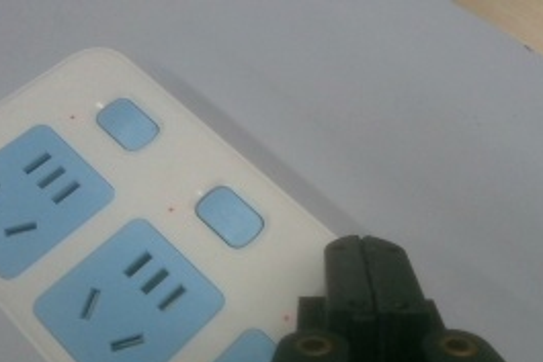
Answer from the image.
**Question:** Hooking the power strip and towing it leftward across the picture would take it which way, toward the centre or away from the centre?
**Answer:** Away from the centre.

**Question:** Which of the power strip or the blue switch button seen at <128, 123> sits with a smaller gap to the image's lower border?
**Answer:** The power strip.

